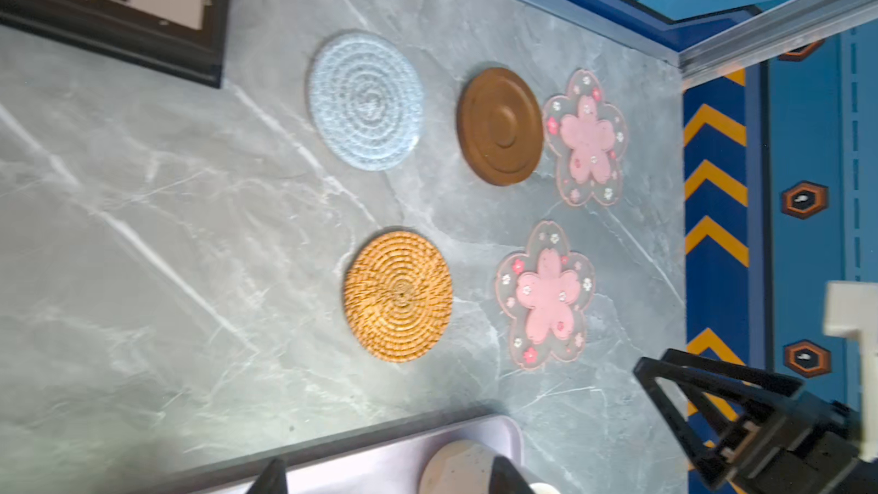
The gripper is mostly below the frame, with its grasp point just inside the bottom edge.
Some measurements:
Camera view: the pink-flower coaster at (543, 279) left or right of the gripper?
Right.
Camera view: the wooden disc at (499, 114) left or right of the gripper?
Right.
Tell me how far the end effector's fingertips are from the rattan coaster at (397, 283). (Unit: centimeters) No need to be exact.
~23cm.
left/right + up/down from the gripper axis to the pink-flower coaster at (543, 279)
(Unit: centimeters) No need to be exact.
Right: 17cm, down: 11cm.
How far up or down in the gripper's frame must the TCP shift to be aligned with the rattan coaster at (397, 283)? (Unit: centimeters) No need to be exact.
Down: 7cm.
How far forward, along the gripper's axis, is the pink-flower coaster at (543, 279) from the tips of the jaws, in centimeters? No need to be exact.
~30cm.
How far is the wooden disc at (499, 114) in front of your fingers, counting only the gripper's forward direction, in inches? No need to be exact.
~13in.
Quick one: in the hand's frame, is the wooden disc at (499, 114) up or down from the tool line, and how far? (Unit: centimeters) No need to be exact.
Up: 5cm.
